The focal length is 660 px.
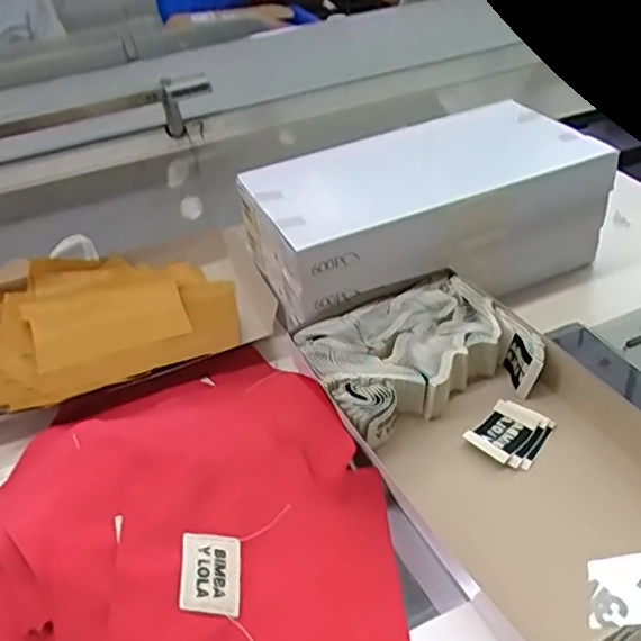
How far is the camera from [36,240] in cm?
102.6

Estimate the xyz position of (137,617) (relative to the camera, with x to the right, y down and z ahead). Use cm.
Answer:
(-9.6, 15.6, 34.6)

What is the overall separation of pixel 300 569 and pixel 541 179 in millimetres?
385

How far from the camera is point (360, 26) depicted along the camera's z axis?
1.506 m

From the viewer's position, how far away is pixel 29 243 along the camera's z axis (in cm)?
102.2

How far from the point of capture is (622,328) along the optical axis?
0.572m

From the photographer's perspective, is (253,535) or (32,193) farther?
(32,193)

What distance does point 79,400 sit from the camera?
0.540 metres

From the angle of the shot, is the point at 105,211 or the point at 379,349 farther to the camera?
the point at 105,211

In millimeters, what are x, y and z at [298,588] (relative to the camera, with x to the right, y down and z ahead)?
(-13, 157, 388)

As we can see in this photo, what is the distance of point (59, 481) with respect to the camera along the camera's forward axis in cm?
41.8

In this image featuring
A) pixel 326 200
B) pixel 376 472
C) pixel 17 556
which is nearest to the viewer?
pixel 17 556

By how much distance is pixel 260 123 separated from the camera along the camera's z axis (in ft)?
3.853

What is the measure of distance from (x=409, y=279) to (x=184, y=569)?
1.000 feet

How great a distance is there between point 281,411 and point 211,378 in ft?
0.292

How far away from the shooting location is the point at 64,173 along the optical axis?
1027 mm

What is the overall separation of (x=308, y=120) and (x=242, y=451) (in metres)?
0.816

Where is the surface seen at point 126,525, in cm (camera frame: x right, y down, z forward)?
(-11.4, 12.1, 38.8)

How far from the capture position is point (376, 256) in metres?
0.543

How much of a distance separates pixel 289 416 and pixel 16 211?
0.688m

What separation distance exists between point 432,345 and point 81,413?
11.35 inches

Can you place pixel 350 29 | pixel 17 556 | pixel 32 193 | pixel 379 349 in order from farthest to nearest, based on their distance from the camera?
pixel 350 29 → pixel 32 193 → pixel 379 349 → pixel 17 556
